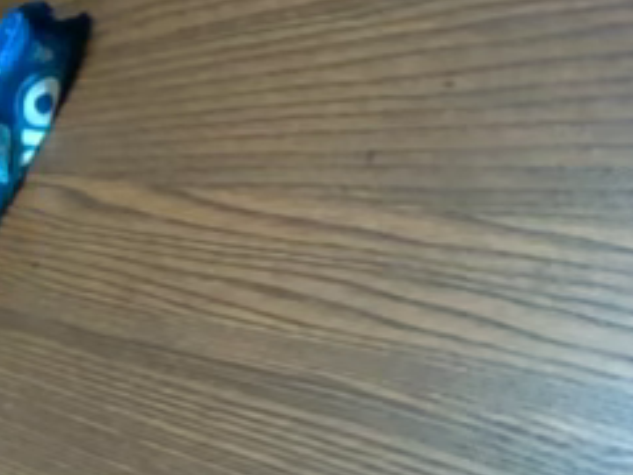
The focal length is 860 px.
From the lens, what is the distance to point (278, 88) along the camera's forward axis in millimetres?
387

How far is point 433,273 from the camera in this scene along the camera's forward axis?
1.092 ft

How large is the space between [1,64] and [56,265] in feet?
0.340

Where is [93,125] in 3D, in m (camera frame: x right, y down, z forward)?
(-0.115, -0.058, 0.432)

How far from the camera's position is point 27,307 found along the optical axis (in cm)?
42.1

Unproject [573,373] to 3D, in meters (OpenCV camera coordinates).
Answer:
(0.086, 0.046, 0.302)

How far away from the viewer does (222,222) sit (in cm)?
38.1

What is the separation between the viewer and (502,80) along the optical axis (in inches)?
13.42

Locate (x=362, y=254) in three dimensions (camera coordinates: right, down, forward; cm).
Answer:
(1.7, 0.7, 34.7)

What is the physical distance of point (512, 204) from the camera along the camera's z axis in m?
0.327

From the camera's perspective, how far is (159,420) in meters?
0.369

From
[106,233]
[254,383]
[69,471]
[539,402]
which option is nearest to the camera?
[539,402]

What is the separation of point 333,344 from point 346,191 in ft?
0.208

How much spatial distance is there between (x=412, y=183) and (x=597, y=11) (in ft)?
0.299

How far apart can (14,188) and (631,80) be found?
11.83 inches

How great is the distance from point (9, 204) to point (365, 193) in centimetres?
20.6

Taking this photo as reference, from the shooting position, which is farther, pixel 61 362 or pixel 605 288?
pixel 61 362

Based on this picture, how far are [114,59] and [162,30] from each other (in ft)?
0.100

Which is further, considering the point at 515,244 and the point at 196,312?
the point at 196,312

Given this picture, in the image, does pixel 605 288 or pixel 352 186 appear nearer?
pixel 605 288

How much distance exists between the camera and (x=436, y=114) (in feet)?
1.146

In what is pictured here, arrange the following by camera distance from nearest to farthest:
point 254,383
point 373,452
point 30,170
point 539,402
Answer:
point 539,402, point 373,452, point 254,383, point 30,170

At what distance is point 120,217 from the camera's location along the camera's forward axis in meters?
0.408
